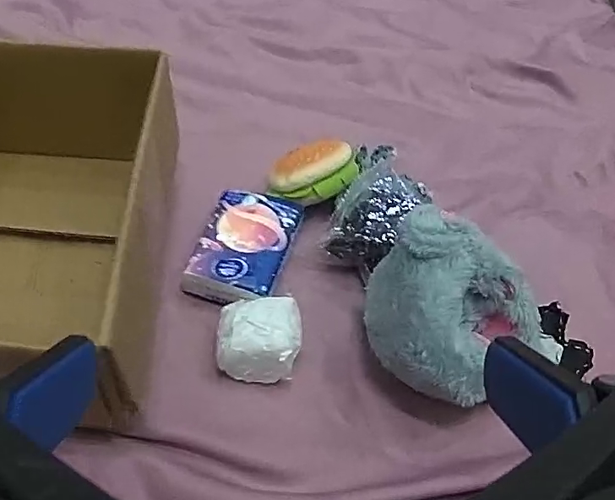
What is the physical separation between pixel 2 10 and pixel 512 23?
45.6cm

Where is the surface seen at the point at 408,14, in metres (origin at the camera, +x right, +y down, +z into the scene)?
(0.090, -0.205, 0.522)

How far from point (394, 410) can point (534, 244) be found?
0.486ft

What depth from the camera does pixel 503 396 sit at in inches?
4.90

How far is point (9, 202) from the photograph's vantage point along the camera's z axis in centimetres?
35.5

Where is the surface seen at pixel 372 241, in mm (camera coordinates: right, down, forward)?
(36, -4, 344)

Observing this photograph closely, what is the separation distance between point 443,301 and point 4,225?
249mm

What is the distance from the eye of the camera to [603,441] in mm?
77

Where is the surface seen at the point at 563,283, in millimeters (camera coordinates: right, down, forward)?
(158, 23, 369)

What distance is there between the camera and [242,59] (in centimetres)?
45.8

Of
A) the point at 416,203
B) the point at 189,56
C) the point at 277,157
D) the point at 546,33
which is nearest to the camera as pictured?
the point at 416,203

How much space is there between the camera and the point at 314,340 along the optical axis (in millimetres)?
332

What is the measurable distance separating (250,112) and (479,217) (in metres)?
0.171

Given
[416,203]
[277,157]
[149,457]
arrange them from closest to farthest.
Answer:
[149,457], [416,203], [277,157]

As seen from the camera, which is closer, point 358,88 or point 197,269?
point 197,269

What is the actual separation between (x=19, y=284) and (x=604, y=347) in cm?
34.3

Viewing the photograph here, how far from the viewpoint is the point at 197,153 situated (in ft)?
1.322

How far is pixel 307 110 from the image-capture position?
43.5cm

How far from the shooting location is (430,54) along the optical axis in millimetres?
485

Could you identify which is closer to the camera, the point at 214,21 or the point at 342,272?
the point at 342,272

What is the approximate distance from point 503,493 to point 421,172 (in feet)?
1.170

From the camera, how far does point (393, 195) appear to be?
36.1cm

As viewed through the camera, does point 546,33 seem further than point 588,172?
Yes
